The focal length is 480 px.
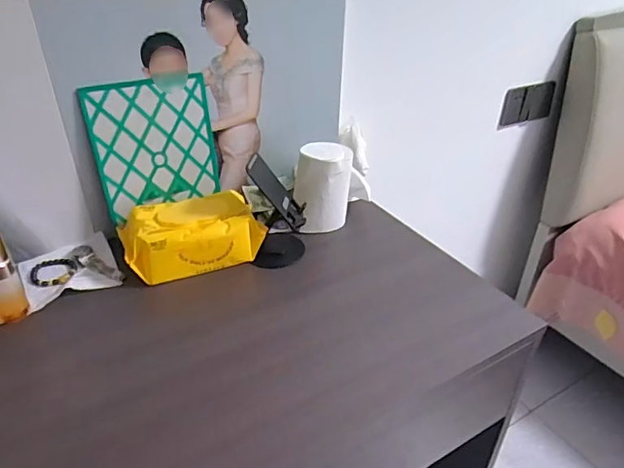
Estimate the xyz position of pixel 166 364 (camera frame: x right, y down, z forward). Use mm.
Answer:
(-156, 140, 511)

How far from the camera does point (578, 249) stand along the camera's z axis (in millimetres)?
1281

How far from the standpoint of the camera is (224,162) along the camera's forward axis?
791mm

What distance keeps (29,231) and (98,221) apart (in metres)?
0.09

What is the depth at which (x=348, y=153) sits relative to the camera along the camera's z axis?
2.415 feet

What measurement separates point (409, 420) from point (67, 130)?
58.5cm

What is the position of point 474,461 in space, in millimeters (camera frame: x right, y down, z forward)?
(354, 498, 1039)

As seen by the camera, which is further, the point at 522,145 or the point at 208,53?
the point at 522,145

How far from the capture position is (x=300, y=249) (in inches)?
28.64

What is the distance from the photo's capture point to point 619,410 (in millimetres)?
1334

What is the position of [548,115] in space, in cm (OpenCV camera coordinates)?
(62.9, -31.4, 126.2)

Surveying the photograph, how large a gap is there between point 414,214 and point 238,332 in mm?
1193

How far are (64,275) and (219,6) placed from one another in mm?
431

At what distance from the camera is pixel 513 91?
3.844 ft

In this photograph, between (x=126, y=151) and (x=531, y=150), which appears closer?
(x=126, y=151)

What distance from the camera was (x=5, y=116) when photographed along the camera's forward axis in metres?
0.60

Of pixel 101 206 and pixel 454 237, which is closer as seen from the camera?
pixel 101 206

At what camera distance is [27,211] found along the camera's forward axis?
2.216 feet

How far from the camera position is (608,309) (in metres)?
1.25

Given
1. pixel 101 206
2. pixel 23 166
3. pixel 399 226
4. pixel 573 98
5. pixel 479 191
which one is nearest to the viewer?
pixel 23 166

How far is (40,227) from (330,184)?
1.417ft

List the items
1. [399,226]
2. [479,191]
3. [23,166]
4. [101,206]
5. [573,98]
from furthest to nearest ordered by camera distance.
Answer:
[479,191] → [573,98] → [399,226] → [101,206] → [23,166]

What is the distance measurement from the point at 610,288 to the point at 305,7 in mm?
1031
